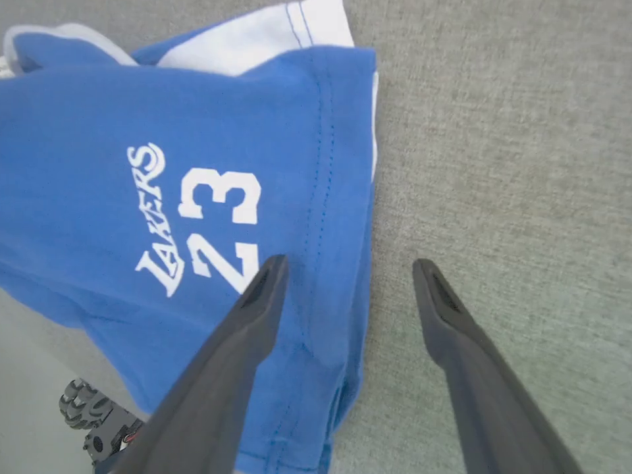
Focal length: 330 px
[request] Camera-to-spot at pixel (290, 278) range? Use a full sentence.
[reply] The distance between the lens and the spot at pixel (290, 278) is 11.9cm.
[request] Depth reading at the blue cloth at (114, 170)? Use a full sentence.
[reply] The camera's distance to the blue cloth at (114, 170) comes out to 14.2cm.
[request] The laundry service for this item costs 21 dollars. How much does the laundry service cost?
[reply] The laundry service costs 21 dollars.
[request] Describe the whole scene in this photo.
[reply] A piece of clothing with printed lettering lies folded on a plain grey-beige surface, with some white fabric showing at its top edge. Two dark gripper fingers reach in from the bottom of the view. A dark, chunky mechanical-looking item is partly visible in the lower left corner.
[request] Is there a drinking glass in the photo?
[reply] No, there isn't.
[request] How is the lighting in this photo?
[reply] The lighting is soft and fairly even, with no harsh shadows.
